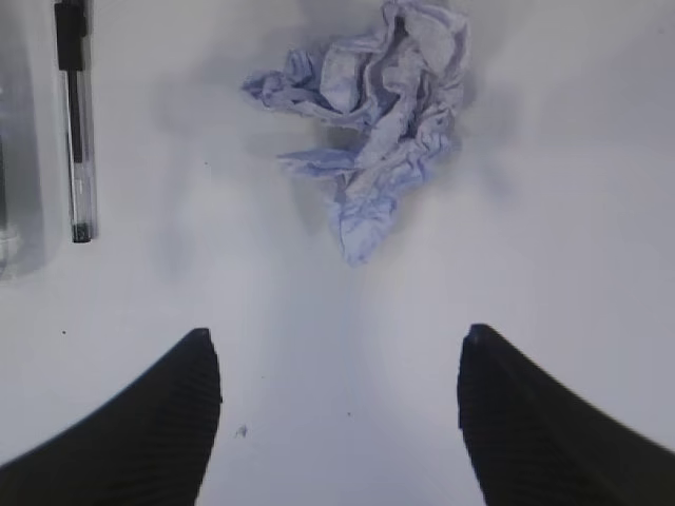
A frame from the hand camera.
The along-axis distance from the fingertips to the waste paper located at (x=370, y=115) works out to 110 mm.
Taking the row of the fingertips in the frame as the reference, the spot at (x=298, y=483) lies below it.
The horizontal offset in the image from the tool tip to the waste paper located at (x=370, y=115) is 17 mm to the right.
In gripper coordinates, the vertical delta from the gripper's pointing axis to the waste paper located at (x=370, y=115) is 30 mm up.
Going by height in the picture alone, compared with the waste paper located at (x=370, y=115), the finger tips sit lower.
